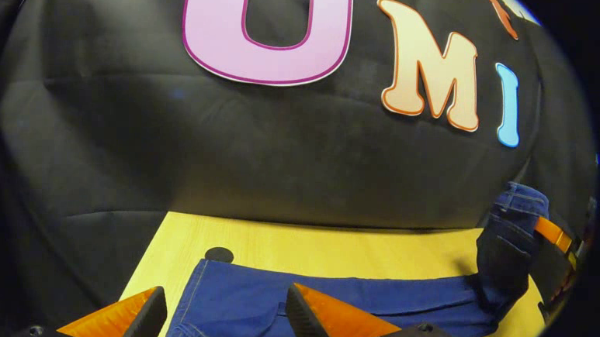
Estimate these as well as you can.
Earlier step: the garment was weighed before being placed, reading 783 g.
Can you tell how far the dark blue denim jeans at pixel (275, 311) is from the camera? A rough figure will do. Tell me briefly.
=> It's roughly 31 cm from the lens.
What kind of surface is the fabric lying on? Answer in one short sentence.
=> It is lying on a yellow, wood-like tabletop.
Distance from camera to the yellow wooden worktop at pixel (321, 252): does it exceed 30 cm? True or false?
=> true
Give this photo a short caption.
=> Robot gripper handling blue denim
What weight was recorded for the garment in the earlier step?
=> 783 g
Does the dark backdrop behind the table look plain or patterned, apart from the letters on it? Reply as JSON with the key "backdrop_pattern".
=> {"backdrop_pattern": "plain"}
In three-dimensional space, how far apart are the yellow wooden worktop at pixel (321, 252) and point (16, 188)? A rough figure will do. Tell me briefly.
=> About 73 cm, straight-line.
